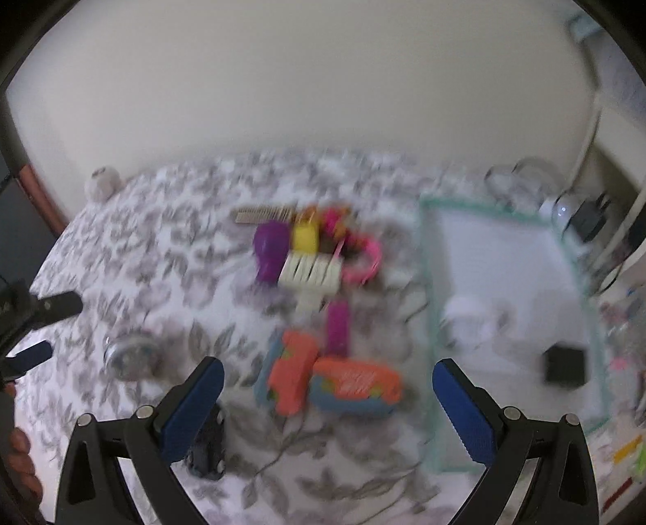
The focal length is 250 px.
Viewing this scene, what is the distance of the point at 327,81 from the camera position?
14.50 inches

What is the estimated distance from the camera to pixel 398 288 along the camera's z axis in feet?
0.811

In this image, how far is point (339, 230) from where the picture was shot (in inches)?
9.62

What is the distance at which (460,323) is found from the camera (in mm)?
189

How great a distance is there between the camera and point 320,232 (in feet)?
0.888

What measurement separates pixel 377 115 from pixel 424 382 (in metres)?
0.434

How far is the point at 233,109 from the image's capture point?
1.412 feet

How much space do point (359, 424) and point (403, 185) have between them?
32.3 cm

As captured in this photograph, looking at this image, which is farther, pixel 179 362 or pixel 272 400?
pixel 179 362

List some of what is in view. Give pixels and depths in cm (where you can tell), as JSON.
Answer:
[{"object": "mint-edged white tray", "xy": [506, 308]}, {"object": "black box", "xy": [565, 365]}, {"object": "purple toy", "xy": [271, 250], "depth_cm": 23.7}]

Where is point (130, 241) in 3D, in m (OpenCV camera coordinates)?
(-0.344, -0.046, 0.353)

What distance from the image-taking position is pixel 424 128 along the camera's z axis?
39.8cm

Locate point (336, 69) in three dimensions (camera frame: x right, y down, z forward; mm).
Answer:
(22, -342, 347)

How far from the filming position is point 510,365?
17.7cm

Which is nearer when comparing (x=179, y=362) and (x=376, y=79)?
(x=179, y=362)

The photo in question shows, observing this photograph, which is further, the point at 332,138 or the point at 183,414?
the point at 332,138

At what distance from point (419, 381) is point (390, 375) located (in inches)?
1.47

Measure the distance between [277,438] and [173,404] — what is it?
143mm
